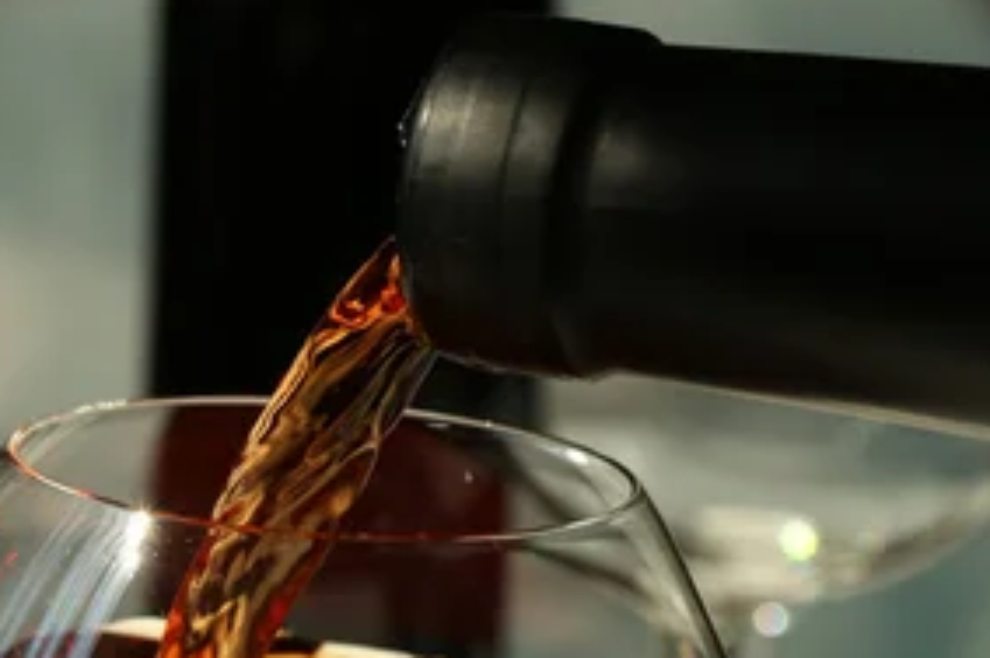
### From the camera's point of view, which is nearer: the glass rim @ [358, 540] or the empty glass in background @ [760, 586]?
the glass rim

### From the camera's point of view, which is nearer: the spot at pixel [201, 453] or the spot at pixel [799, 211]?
the spot at pixel [799, 211]

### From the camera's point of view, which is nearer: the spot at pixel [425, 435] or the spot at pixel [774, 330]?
the spot at pixel [774, 330]

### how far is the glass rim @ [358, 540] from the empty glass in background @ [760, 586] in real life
roughly 0.264 m

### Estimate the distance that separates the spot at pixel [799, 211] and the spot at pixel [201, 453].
roughly 0.107 m

